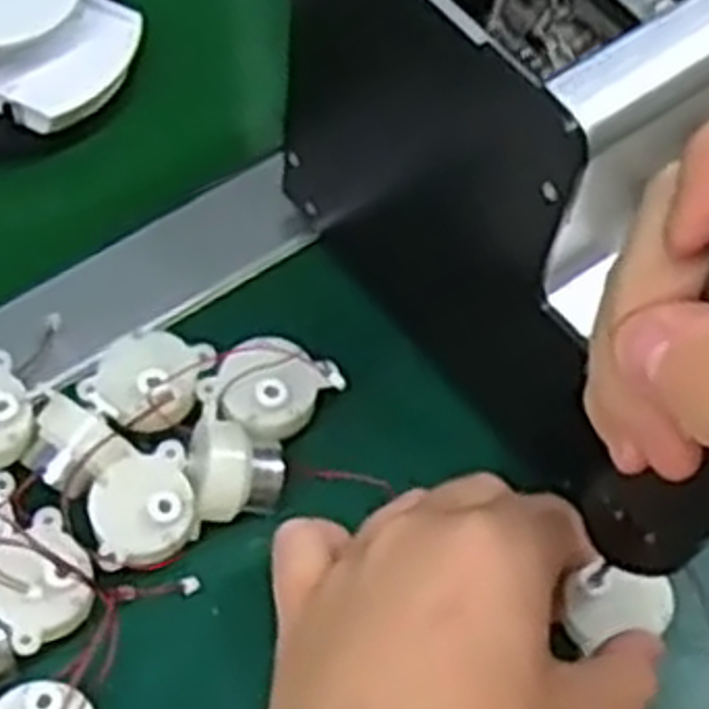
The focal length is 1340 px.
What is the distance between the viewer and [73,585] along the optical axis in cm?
38.5

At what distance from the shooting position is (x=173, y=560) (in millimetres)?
419

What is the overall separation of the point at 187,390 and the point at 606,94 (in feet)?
0.539

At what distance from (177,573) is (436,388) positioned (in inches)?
4.38

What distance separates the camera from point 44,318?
45.1 cm

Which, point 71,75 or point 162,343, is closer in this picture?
point 162,343

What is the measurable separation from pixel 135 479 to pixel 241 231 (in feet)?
0.441

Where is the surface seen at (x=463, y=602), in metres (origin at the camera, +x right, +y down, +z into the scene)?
(0.027, 0.060, 0.324)

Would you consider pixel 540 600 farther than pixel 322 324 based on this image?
No

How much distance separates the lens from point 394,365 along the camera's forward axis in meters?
0.462

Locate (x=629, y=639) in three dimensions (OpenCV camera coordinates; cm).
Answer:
(7.9, 8.2, 38.2)

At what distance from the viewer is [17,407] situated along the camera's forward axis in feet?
1.365

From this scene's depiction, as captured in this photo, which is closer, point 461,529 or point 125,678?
point 461,529

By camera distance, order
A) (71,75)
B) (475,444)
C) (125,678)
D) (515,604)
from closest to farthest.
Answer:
(515,604) < (125,678) < (475,444) < (71,75)

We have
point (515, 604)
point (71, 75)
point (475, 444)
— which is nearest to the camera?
point (515, 604)

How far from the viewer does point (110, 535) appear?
402mm

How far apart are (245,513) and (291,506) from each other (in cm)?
1.5

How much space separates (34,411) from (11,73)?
0.146 metres

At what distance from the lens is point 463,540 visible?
336 millimetres

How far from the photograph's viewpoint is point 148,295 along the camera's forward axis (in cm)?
48.2

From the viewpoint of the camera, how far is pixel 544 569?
346 mm

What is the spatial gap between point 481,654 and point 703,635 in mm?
123

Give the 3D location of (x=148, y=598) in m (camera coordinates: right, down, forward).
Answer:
(-0.065, 0.076, 0.412)
